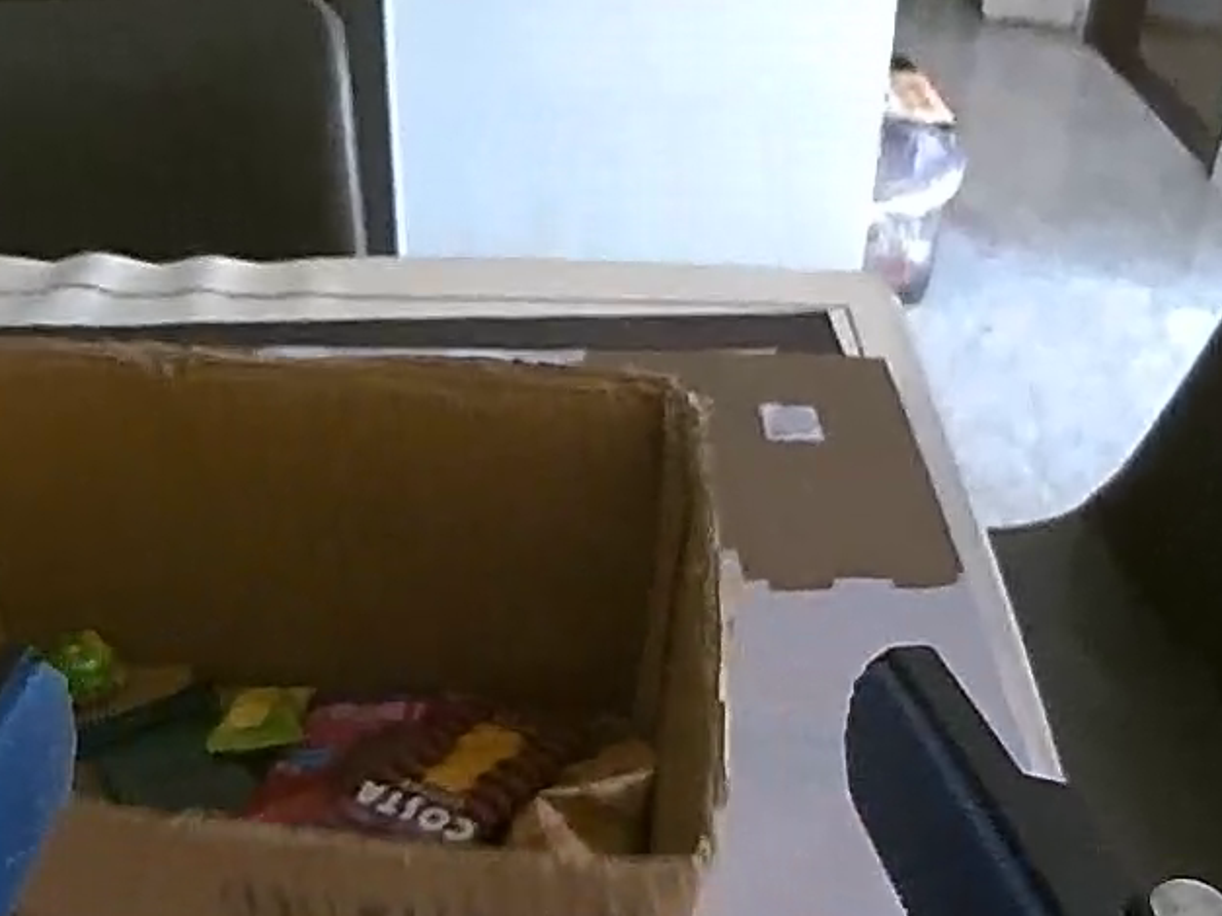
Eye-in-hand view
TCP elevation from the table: 235 mm.
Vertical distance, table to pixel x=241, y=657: 28 mm.
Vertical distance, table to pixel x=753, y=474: 0 mm.
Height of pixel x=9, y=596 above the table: 47 mm.
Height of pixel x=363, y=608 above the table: 60 mm.
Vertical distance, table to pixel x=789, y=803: 0 mm.
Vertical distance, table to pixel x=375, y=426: 135 mm.
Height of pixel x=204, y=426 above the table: 131 mm.
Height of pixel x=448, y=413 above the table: 141 mm.
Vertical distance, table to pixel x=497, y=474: 120 mm.
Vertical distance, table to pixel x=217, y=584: 65 mm.
